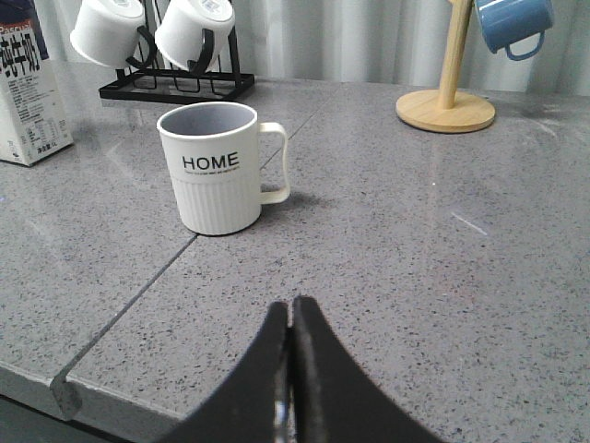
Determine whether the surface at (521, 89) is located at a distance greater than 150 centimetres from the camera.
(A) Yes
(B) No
(B) No

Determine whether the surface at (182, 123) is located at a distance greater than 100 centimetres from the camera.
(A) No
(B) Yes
(A) No

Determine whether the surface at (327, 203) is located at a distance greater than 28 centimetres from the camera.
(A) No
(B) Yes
(B) Yes

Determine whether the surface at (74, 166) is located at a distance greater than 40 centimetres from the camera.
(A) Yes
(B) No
(A) Yes

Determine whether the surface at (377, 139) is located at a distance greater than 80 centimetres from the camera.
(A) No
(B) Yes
(A) No

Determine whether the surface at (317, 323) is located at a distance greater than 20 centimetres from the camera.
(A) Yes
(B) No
(B) No

